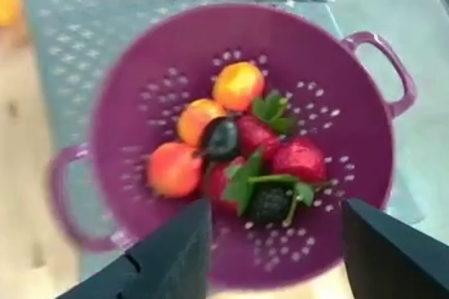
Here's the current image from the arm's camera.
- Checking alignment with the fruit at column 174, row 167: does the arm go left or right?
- Left.
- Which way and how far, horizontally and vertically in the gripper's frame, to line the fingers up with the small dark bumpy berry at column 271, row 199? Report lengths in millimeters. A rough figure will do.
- Right by 4 millimetres, then down by 52 millimetres.
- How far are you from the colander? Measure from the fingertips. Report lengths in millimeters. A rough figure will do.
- ~106 millimetres.
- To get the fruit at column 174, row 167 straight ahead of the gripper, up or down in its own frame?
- Down.
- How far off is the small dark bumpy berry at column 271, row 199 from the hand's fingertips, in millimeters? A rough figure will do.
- ~124 millimetres.
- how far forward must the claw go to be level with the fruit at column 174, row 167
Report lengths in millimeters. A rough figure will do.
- ~113 millimetres.
